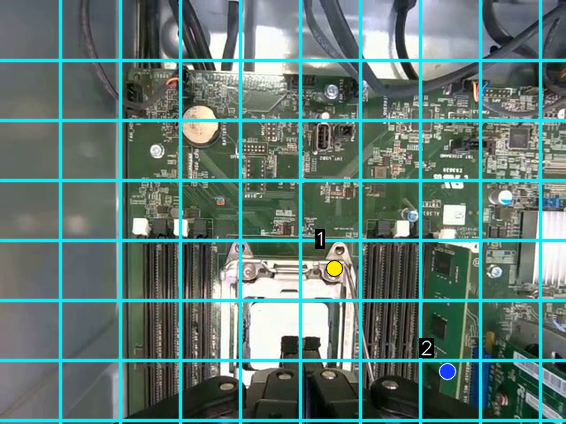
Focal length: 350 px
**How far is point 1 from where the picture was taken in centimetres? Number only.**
19.3

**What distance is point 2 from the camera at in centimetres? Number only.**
18.0

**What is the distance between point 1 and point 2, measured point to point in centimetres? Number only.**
7.8

